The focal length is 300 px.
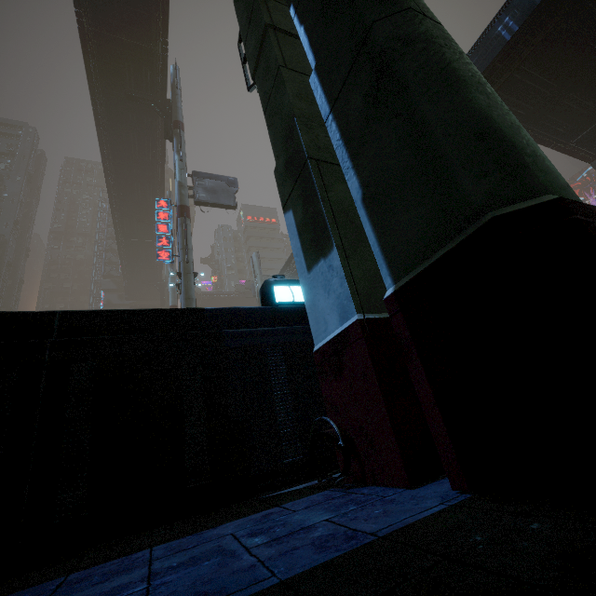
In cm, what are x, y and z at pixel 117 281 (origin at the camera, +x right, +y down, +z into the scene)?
(-3384, -306, 5597)

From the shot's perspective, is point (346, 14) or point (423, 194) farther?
point (346, 14)

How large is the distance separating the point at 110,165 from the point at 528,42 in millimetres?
34269

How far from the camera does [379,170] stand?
2049mm

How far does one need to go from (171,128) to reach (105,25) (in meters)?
7.10

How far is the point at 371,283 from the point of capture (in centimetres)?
251

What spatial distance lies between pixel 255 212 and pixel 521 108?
63.7 m

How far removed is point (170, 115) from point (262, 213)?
166ft

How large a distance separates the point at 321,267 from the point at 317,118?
6.54ft

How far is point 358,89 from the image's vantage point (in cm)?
225

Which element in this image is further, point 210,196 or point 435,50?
point 210,196

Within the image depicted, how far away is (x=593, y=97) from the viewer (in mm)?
16875

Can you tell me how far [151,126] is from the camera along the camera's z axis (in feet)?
91.8

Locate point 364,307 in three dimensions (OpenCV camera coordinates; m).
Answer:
(0.52, 0.08, 2.35)

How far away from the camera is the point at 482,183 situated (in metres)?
1.44

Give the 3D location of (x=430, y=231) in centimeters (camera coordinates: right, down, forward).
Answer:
(74, -37, 167)

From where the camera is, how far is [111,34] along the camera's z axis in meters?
21.7

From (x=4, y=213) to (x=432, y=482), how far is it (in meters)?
80.3

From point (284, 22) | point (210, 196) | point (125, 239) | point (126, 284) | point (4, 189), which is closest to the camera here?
point (284, 22)

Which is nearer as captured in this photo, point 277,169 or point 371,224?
point 371,224

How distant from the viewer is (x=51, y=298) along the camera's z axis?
7644cm

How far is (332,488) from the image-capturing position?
2.37m

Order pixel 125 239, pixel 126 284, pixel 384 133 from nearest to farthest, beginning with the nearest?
pixel 384 133 < pixel 125 239 < pixel 126 284
